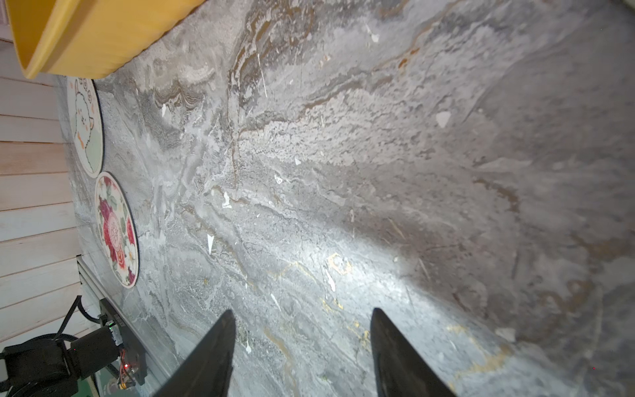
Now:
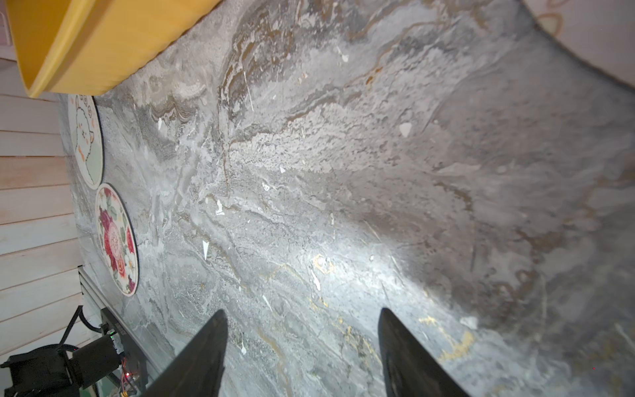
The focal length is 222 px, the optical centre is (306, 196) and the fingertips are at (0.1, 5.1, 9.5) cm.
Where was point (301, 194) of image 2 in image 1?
[318, 188]
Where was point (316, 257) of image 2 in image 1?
[331, 256]
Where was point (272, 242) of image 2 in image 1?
[283, 238]
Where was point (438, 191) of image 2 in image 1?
[478, 188]
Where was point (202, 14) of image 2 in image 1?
out of view
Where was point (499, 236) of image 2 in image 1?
[550, 241]
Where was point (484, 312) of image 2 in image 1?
[524, 324]
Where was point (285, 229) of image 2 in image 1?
[299, 225]
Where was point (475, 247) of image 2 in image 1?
[519, 252]
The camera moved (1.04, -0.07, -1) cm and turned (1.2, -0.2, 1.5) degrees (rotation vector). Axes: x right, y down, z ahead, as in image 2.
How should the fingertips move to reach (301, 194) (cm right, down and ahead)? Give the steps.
In image 1: (318, 188)
Lens distortion: small
Without the rotation = (318, 188) rotated by (-1.2, 0.2, -1.5) degrees = (319, 192)
Parallax in x = 319 − 301 = 18 px
Pixels from centre = 319 − 306 = 13 px
Depth = (focal length × move right − pixels from centre × move ahead) ÷ parallax = (222 × 1.04 − 13 × (-1)) ÷ 18 = (230.88 − (-13)) ÷ 18 = 243.88 ÷ 18 = 13.5 cm
Right of the camera = (x − centre x) × depth ÷ focal length = (301 − 306) × 13.5 ÷ 222 = -0.3 cm
Down from the camera = (y − centre y) × depth ÷ focal length = (194 − 196) × 13.5 ÷ 222 = -0.1 cm
From the fingertips = (right, down, depth) − fingertips = (-0.3, -0.1, 13.5) − (0.1, 5.1, 9.5) = (-0.4, -5.2, 4.0) cm
Between the fingers? no
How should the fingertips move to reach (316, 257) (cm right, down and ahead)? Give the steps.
In image 1: (331, 256)
Lens distortion: small
Without the rotation = (331, 256) rotated by (-1.2, 0.2, -1.5) degrees = (334, 260)
Parallax in x = 334 − 316 = 18 px
Pixels from centre = 334 − 306 = 28 px
Depth = (focal length × move right − pixels from centre × move ahead) ÷ parallax = (222 × 1.04 − 28 × (-1)) ÷ 18 = (230.88 − (-28)) ÷ 18 = 258.88 ÷ 18 = 14.4 cm
Right of the camera ≈ 0.6 cm
Down from the camera ≈ 3.7 cm
From the fingertips = (right, down, depth) − fingertips = (0.6, 3.7, 14.4) − (0.1, 5.1, 9.5) = (0.5, -1.4, 4.9) cm
Between the fingers? no
